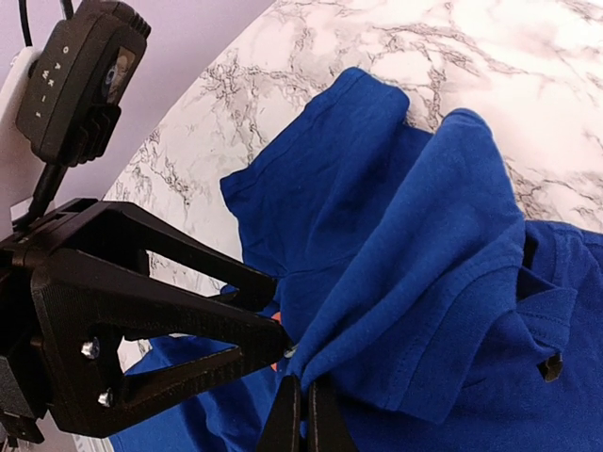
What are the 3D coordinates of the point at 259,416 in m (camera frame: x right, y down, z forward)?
(-0.024, 0.135, 0.199)

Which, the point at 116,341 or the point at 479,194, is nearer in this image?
the point at 116,341

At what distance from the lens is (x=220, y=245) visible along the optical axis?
0.915ft

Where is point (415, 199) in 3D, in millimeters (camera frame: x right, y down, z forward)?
(46, -9, 118)

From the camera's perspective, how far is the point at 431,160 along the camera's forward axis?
0.127m

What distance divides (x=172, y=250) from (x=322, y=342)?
0.244ft

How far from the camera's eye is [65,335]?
70 millimetres

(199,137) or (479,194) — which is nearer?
(479,194)

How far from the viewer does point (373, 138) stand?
0.708 feet

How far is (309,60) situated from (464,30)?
0.156 meters

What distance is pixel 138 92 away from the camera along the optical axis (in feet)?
1.428

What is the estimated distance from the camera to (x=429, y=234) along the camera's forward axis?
11.4 centimetres

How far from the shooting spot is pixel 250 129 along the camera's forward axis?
1.021 ft

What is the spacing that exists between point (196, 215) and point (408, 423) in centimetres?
25.9

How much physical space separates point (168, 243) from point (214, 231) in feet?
0.524

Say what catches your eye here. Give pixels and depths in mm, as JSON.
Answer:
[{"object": "raised garment", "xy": [415, 282], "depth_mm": 103}]

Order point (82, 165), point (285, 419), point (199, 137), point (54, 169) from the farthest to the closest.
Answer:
1. point (82, 165)
2. point (199, 137)
3. point (54, 169)
4. point (285, 419)

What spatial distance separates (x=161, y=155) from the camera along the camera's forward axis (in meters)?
0.385
